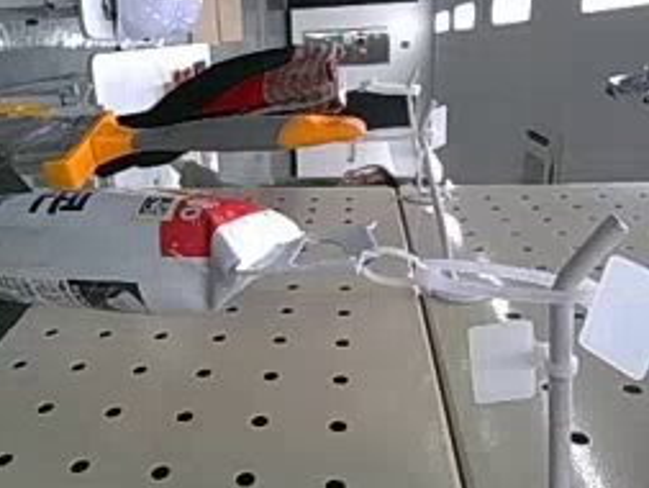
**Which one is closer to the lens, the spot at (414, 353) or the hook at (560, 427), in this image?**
The hook at (560, 427) is closer to the camera.

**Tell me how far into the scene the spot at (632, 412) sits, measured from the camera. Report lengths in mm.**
214 millimeters.

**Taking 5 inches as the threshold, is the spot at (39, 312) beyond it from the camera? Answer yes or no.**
yes

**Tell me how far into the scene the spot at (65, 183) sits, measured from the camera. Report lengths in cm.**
Its depth is about 25.9 centimeters.

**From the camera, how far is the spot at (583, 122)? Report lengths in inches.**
Depth: 118.8 inches.

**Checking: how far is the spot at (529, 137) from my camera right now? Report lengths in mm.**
Around 3618 millimeters.

